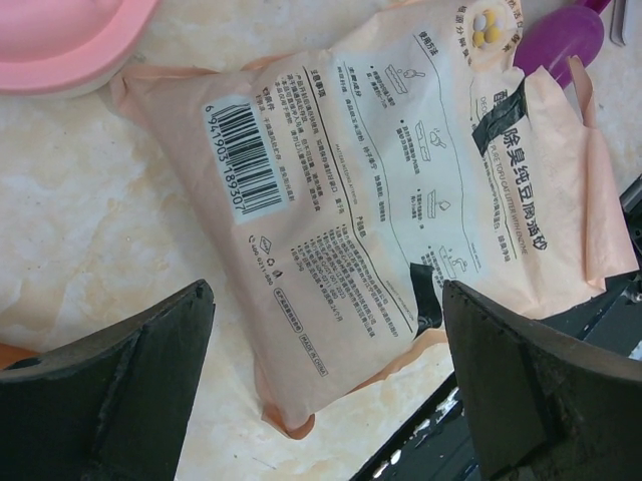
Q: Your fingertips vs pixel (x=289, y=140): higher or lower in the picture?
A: Lower
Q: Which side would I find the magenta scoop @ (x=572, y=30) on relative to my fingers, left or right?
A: Right
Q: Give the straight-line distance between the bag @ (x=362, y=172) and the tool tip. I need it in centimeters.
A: 9.6cm
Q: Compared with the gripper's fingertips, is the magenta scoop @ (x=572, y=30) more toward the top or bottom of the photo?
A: Top
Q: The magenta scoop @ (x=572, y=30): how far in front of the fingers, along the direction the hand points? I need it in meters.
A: 0.261m
